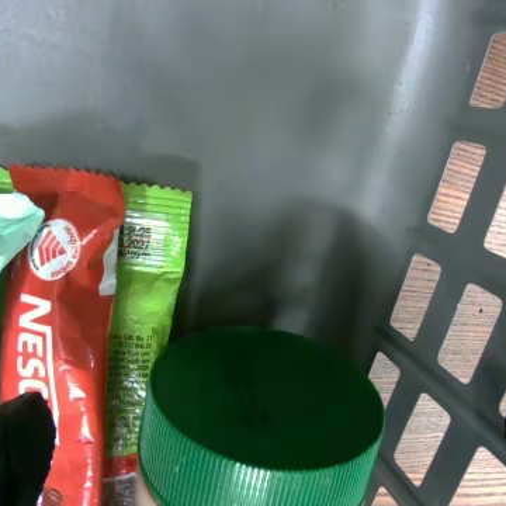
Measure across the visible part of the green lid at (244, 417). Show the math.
Real size ≈ 6.3 cm
Edge pixels: (144, 417), (383, 417)
Size in the image = 383 − 144 = 239 px
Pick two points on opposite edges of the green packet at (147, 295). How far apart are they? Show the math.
Real size ≈ 8.7 cm
Edge pixels: (130, 471), (158, 187)
Size in the image = √((158 − 130)² + (471 − 187)²) = 285 px
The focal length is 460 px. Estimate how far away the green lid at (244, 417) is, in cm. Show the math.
Distance from the camera = focal length × real size / size in the image = 460 × 6.3 / 239 = 12.1 cm
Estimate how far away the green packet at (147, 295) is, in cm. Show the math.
Distance from the camera = focal length × real size / size in the image = 460 × 8.7 / 285 = 14.0 cm
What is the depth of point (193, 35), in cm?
12.2
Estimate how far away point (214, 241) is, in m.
0.14
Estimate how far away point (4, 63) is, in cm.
11.4
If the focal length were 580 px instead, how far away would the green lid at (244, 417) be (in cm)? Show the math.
Distance from the camera = focal length × real size / size in the image = 580 × 6.3 / 239 = 15.3 cm
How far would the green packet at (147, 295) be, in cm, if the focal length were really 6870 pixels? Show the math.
Distance from the camera = focal length × real size / size in the image = 6870 × 8.7 / 285 = 209.7 cm
